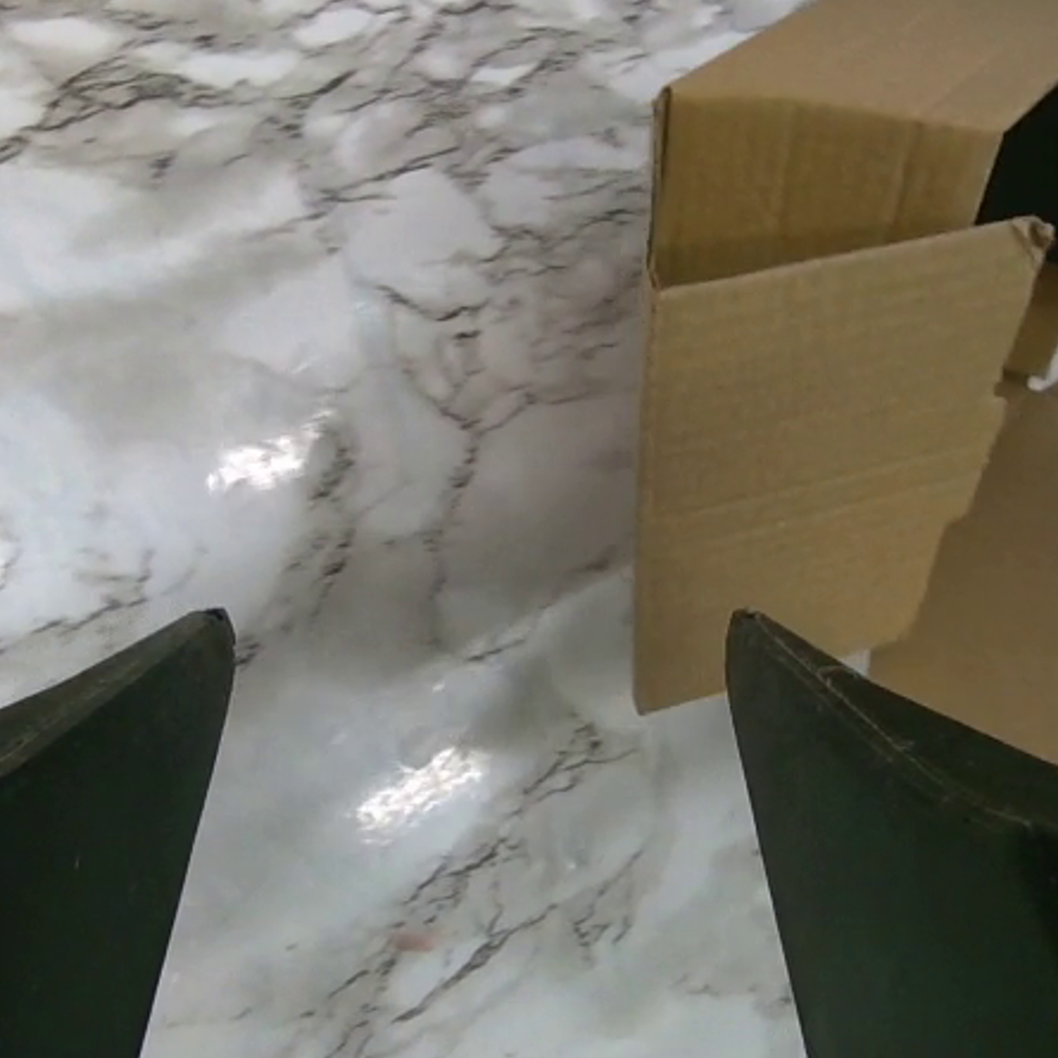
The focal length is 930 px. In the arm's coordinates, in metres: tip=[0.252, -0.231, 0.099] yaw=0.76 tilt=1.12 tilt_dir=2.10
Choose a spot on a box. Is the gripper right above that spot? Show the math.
Box: pixel (1044, 559)
Going straight down, the gripper lands at: (334, 657)
Offset right in the image ≈ 0.137 m
Offset up in the image ≈ 0.020 m
Image right, in the arm's axes = (cos(yaw), sin(yaw)) = (cos(0.76), sin(0.76)) = (0.725, 0.689)
Image up, in the arm's axes = (-sin(yaw), cos(yaw)) = (-0.689, 0.725)
Move = offset right × image right + offset up × image up = 0.137 × (0.725, 0.689) + 0.020 × (-0.689, 0.725) = (0.086, 0.109) m
Target = tip + move = (0.252, -0.231) + (0.086, 0.109) = (0.338, -0.122) m
Distance to move = √(0.086² + 0.109²) = 0.139 m
Lined up (within 0.02 m)? 0.139 ≥ 0.02, so no
